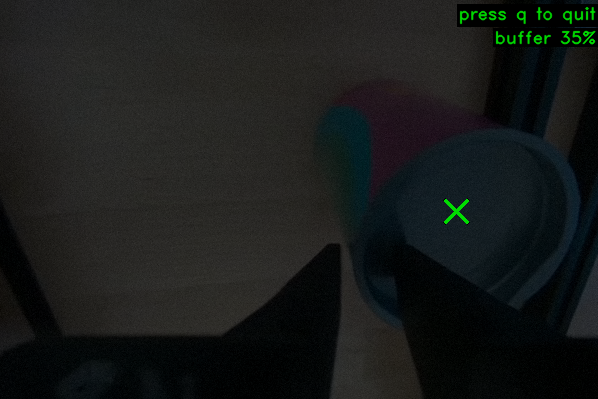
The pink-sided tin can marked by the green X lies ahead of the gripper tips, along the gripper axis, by 0.3 inches.
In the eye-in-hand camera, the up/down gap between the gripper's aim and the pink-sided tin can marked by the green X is 0.5 inches up.
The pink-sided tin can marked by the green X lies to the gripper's right.
